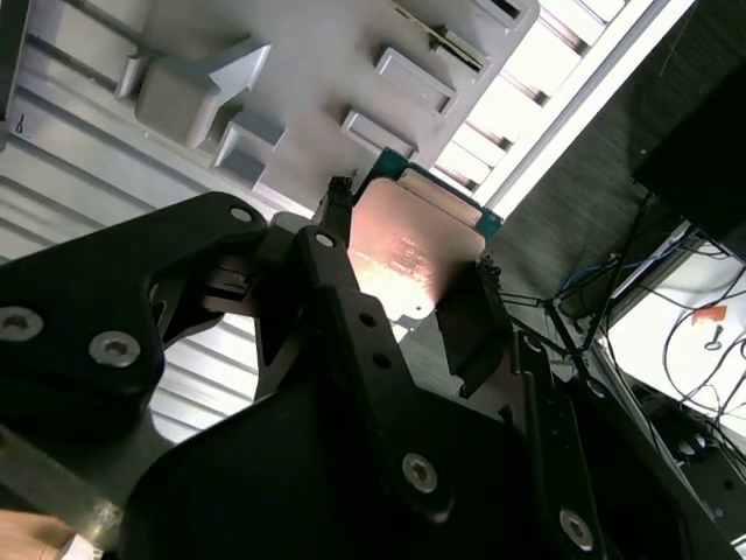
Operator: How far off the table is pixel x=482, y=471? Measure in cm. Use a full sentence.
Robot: Pixel x=482, y=471 is 29.7 cm above the table.
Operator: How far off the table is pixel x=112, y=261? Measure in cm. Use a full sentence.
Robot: Pixel x=112, y=261 is 28.0 cm above the table.
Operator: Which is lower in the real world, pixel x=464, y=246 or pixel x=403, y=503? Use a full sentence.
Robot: Of pixel x=464, y=246 and pixel x=403, y=503, pixel x=464, y=246 is lower.
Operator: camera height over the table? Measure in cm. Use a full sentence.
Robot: The camera is 34.4 cm above the table.
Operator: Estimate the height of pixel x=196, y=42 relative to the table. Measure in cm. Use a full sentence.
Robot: Relative to the table, the height of pixel x=196, y=42 is 0.0 cm.
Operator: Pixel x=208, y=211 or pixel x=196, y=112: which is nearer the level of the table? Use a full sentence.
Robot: The one that's lower is pixel x=196, y=112.
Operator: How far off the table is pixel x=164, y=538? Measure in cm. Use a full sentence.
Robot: Relative to the table, the height of pixel x=164, y=538 is 31.9 cm.
